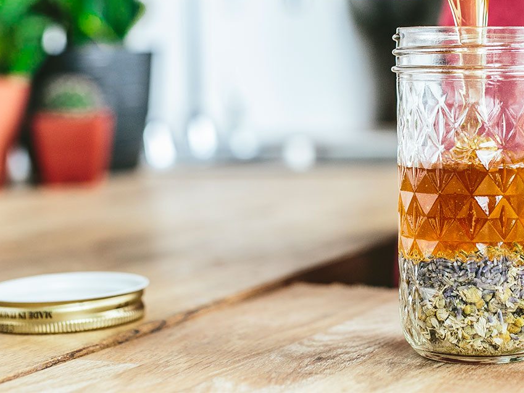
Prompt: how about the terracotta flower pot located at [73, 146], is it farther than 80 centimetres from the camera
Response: yes

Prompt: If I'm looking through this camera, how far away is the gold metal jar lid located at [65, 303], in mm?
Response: That's 693 millimetres.

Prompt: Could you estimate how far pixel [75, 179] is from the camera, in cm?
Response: Its depth is about 135.3 centimetres.

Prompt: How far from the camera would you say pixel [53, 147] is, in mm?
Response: The camera is 1343 millimetres from pixel [53, 147].

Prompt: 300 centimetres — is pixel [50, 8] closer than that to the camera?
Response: yes

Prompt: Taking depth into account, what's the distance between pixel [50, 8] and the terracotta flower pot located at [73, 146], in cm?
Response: About 17.5 centimetres.

